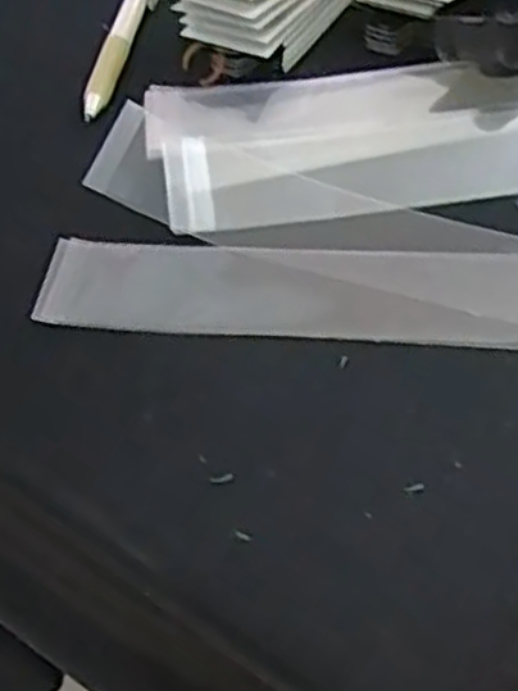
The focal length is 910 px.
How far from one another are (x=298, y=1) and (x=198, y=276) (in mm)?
146

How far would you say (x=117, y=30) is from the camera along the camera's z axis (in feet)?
1.38

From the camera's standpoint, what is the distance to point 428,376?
29.7cm

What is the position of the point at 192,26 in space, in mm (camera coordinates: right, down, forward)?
(-29, -142, 405)

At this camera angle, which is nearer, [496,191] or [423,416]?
[423,416]

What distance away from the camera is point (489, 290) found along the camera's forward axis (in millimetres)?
317

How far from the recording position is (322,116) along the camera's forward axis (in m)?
0.38

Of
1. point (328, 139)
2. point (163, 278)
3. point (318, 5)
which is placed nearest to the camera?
point (163, 278)

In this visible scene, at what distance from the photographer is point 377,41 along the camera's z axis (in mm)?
404

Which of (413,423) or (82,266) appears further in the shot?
(82,266)

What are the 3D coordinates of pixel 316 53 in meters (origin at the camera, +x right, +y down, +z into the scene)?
(0.027, -0.136, 0.423)

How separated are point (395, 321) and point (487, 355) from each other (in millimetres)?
33

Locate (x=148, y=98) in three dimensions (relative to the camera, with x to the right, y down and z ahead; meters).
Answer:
(-0.046, -0.103, 0.380)

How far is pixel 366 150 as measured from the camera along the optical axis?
371 millimetres

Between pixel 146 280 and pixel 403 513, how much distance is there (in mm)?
130

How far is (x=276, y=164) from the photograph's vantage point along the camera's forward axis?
0.36m

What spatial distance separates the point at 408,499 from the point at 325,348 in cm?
6.4

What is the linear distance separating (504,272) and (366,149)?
85 millimetres

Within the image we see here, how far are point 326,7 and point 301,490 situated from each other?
24.6 cm

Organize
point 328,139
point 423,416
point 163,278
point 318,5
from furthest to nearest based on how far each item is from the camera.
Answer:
point 318,5 → point 328,139 → point 163,278 → point 423,416

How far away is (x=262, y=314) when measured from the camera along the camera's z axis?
0.32 m

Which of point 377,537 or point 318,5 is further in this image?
point 318,5

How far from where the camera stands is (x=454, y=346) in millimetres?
303
